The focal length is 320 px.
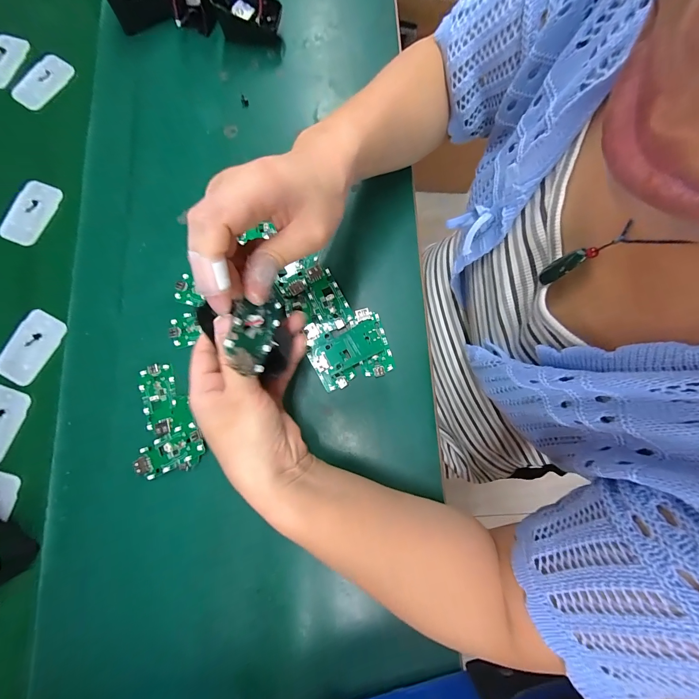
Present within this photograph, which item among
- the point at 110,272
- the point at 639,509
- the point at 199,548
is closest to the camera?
the point at 639,509

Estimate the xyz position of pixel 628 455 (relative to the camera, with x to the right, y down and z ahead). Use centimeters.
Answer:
(14.4, 5.5, 16.3)

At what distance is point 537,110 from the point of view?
20.5 cm

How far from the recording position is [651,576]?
136 millimetres

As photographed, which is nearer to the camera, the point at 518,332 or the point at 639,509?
the point at 639,509

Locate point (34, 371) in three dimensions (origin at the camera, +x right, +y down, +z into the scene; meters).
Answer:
(-0.306, 0.021, 0.307)

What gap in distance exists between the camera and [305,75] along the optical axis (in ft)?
1.175

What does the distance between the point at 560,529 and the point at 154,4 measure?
61.3 cm

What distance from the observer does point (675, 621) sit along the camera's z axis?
130 millimetres

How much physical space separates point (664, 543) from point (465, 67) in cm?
32.2

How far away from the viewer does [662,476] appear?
0.446 feet

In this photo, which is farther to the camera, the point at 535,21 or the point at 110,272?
the point at 110,272

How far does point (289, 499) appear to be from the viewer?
0.190m

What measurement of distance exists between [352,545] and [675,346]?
0.193 meters

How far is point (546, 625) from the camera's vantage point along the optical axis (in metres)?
0.177

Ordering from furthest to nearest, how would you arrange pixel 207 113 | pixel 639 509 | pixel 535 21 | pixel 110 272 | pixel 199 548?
pixel 207 113 → pixel 110 272 → pixel 199 548 → pixel 535 21 → pixel 639 509

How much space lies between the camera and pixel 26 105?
35.8 cm

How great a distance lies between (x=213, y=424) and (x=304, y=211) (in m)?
0.134

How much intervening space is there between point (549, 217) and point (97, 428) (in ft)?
1.331

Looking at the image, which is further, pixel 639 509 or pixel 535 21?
pixel 535 21

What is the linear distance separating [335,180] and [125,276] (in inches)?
9.89

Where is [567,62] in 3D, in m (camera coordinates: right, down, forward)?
(0.126, -0.166, 0.183)

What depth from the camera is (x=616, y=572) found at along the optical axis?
14.8 centimetres
